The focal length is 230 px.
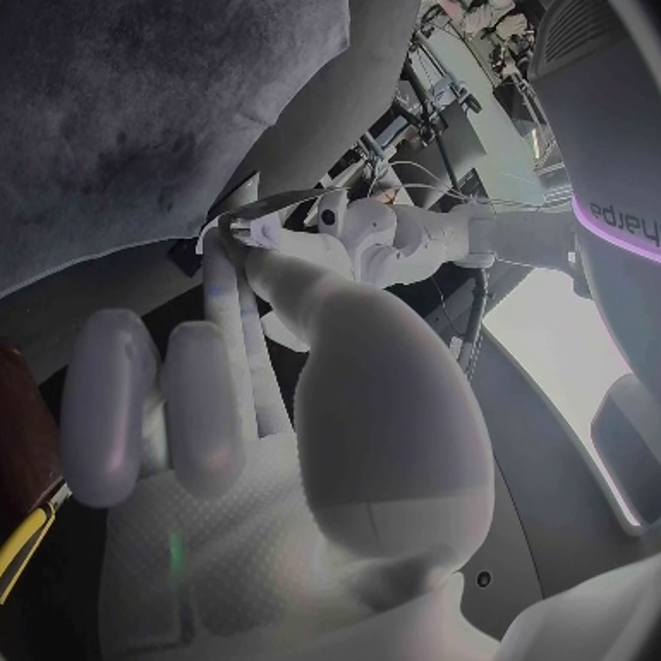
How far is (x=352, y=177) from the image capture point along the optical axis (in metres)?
1.52

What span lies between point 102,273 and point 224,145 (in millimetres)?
170

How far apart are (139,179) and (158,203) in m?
0.04

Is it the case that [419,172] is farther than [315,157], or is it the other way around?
[419,172]

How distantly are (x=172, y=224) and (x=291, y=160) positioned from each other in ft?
0.81

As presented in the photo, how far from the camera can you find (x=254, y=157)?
0.27 meters

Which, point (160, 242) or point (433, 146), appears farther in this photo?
point (433, 146)

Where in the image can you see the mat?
(119,88)

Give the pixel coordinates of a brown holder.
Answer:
(9, 411)

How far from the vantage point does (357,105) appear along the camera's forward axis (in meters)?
0.39

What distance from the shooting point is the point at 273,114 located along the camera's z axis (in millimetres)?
221

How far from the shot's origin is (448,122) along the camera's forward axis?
114.9cm

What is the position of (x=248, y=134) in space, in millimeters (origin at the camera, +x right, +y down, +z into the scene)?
(-89, -181, 216)

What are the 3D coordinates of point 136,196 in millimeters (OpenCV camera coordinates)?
(-165, -95, 140)

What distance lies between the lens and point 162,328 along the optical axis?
0.63m

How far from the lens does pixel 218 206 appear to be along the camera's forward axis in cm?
29.4

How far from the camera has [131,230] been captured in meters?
0.16

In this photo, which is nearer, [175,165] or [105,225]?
[105,225]

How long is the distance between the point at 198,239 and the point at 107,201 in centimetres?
19.6
